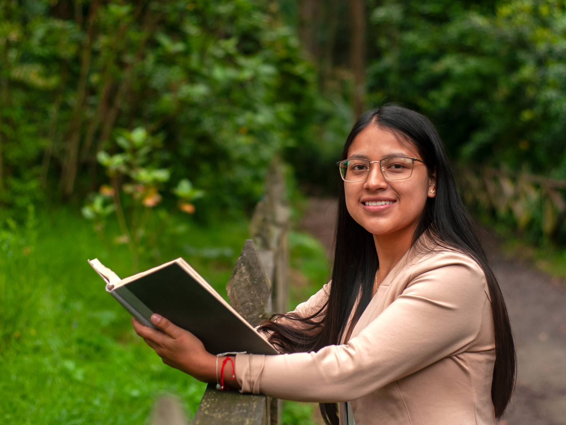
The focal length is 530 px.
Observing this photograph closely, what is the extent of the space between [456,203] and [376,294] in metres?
0.39

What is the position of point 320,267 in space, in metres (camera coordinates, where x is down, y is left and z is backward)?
(0.76, -0.52, -7.33)

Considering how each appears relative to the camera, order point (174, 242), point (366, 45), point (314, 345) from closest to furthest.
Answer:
point (314, 345) < point (174, 242) < point (366, 45)

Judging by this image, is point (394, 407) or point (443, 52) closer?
point (394, 407)

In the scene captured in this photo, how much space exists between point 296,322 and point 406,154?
2.36ft

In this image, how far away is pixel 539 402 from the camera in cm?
428

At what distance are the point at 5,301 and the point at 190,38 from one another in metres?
3.10

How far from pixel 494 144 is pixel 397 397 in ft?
40.0

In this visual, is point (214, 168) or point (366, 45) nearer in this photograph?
point (214, 168)

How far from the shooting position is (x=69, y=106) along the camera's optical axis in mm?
5621

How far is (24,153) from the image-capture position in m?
4.66

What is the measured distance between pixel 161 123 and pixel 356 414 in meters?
4.44

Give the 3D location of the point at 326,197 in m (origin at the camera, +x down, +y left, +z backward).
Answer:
(-0.55, -1.59, -19.34)

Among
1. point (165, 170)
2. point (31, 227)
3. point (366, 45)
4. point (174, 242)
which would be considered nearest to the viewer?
point (31, 227)

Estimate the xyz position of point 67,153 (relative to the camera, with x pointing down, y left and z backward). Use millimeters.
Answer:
(-597, 2168, -5321)

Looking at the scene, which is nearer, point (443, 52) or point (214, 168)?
point (214, 168)

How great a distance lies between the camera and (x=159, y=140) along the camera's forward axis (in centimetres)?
486

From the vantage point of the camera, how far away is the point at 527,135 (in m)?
10.6

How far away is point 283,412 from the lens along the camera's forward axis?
359 centimetres

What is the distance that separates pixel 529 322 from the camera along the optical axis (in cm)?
618

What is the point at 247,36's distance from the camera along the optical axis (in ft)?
25.7

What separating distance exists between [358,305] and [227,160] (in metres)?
5.25

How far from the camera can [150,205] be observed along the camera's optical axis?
13.5ft
